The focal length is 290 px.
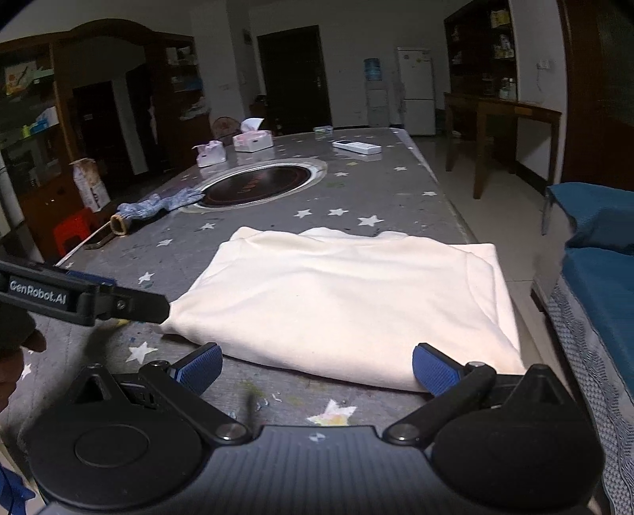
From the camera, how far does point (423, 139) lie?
3.887 metres

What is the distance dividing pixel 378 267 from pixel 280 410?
13.7 cm

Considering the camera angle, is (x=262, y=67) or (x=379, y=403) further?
(x=262, y=67)

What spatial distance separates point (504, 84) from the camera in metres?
1.866

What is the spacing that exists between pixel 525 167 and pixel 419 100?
2.229 meters

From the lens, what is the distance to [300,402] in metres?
0.170

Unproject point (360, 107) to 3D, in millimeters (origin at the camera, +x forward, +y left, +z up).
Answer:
(4273, -727, 2741)

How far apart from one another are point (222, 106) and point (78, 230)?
3.090 meters

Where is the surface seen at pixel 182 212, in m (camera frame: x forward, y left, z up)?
(0.492, 0.245, 0.113)

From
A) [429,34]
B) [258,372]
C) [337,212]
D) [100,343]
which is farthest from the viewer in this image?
[429,34]

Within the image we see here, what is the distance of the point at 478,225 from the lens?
166.7 cm

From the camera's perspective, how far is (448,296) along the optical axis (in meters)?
0.195

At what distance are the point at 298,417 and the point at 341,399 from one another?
2.8cm

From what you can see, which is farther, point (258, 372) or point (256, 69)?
point (256, 69)

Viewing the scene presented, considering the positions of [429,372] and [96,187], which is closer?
[429,372]

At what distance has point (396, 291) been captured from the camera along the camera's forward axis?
0.211m

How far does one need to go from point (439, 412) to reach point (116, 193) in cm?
494.6

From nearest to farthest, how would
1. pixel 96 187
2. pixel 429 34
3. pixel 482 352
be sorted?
pixel 482 352 < pixel 96 187 < pixel 429 34

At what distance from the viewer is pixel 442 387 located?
4.09 inches

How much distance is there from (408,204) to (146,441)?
39.7 centimetres

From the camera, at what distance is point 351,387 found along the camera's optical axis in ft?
0.572

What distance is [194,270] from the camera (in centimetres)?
31.6

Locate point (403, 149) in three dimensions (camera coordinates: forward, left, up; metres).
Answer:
(0.662, -0.215, 0.310)
